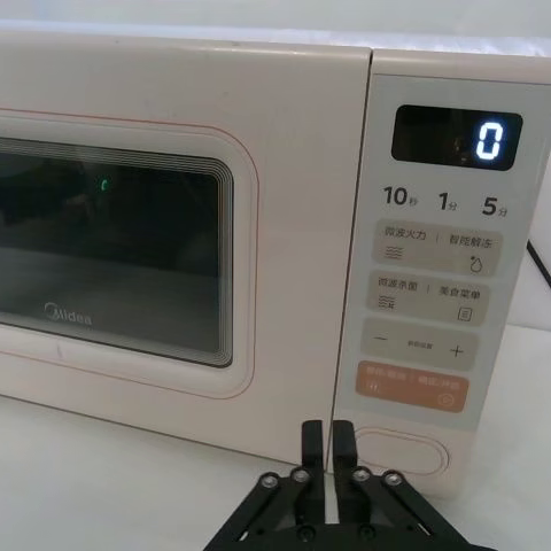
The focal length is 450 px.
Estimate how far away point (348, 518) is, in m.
0.140
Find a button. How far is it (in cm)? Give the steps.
Position in the image: (447, 349)
Edge pixels: (362, 335), (474, 353)
Size in the image = sqrt((474 - 362)^2 + (353 - 335)^2) = 113 px
Actual size ≈ 5.8 cm
Distance = focal length * actual size / size in the image = 450 * 5.8 / 113 = 23.1 cm
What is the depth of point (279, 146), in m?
0.218
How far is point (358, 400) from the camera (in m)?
0.258
